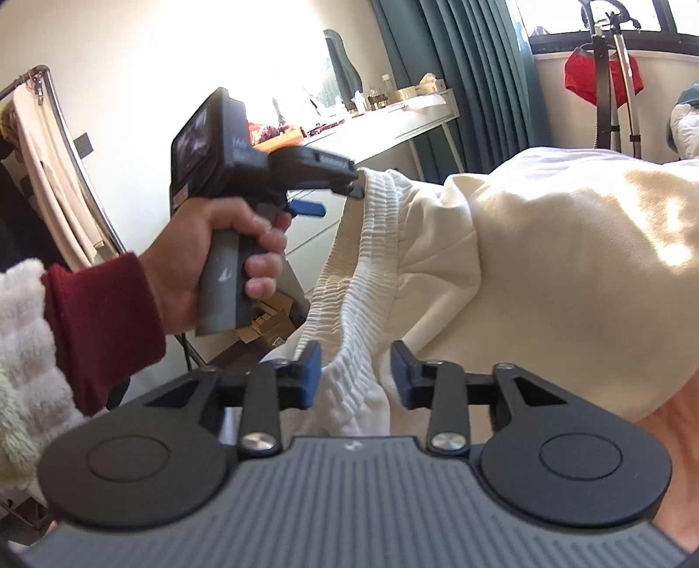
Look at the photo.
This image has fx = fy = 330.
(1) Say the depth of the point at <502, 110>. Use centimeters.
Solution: 136.9 centimeters
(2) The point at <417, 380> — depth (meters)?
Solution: 0.096 meters
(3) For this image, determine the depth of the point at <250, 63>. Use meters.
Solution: 1.188 meters
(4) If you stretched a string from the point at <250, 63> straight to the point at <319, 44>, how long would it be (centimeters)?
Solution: 38.8 centimeters
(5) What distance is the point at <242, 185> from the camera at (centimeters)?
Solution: 24.1 centimeters
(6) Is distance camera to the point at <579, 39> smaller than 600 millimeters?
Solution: no
